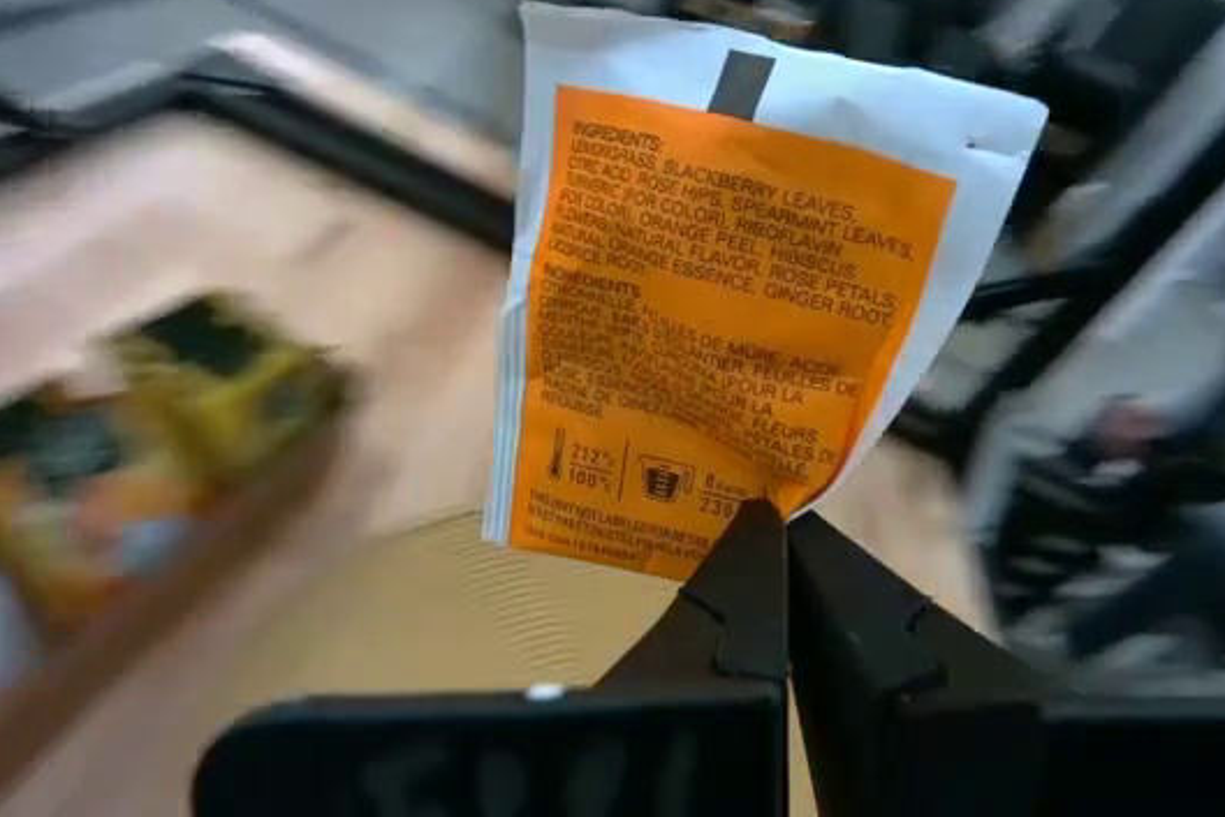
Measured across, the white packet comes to 6.3 cm.
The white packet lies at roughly 10.3 cm from the camera.
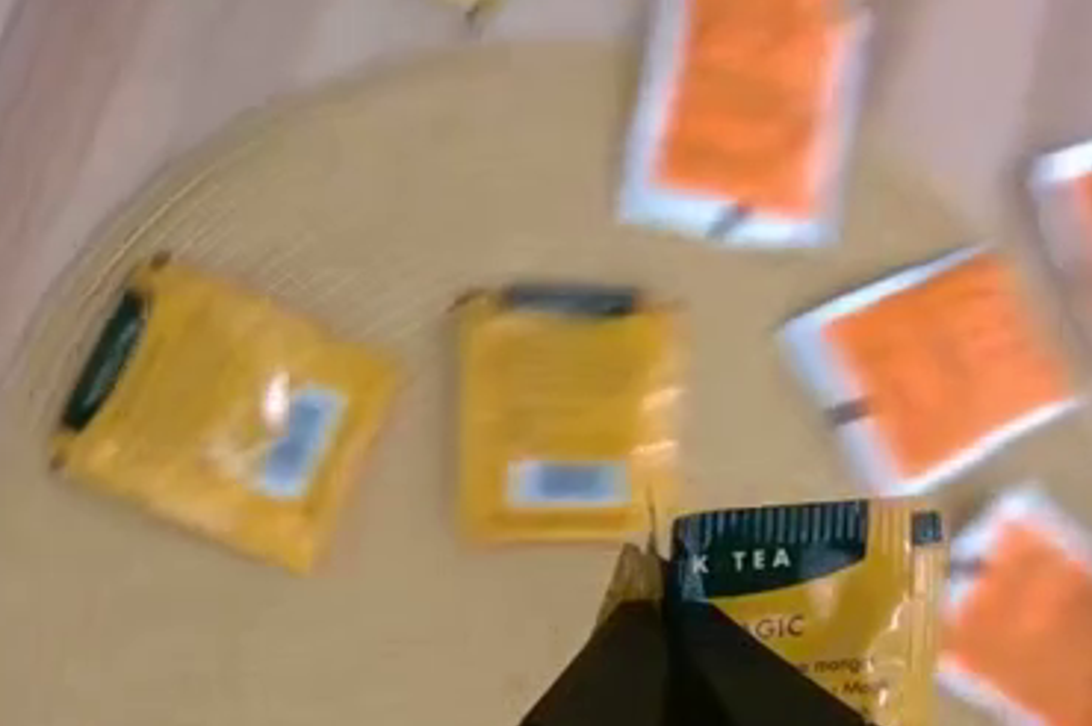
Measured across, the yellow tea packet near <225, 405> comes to 7.6 cm.
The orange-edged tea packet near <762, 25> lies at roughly 30.7 cm from the camera.
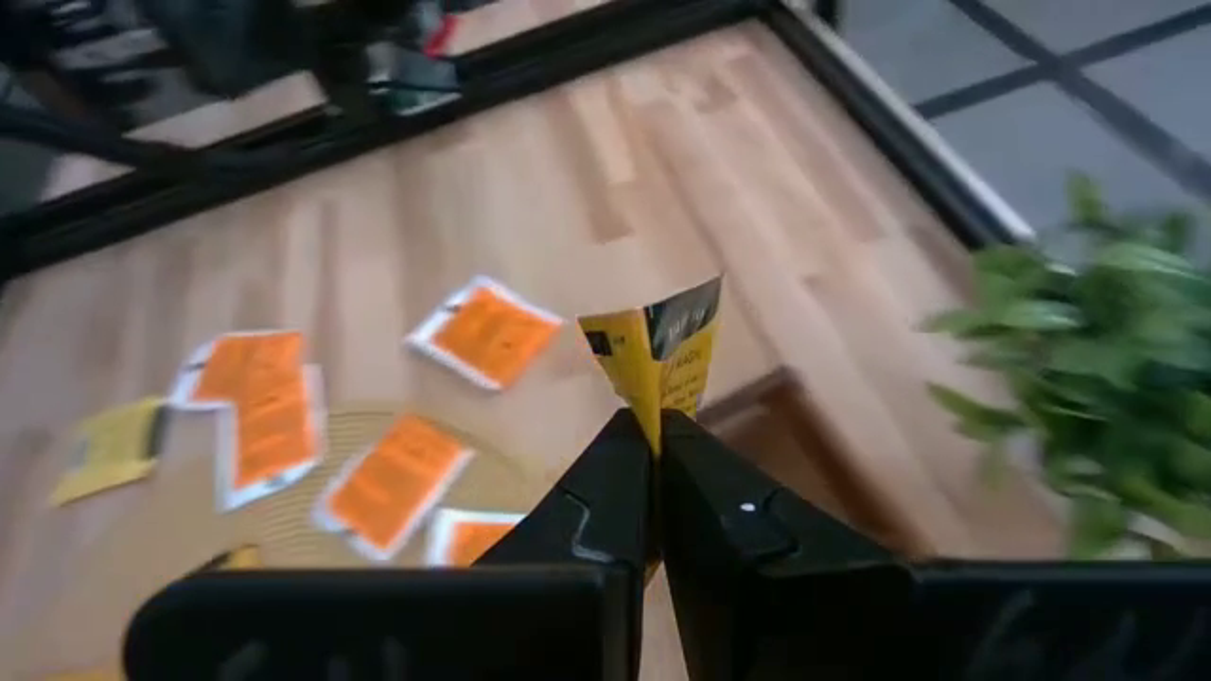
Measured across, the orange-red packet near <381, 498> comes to 7.6 cm.
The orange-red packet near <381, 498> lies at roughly 35.1 cm from the camera.
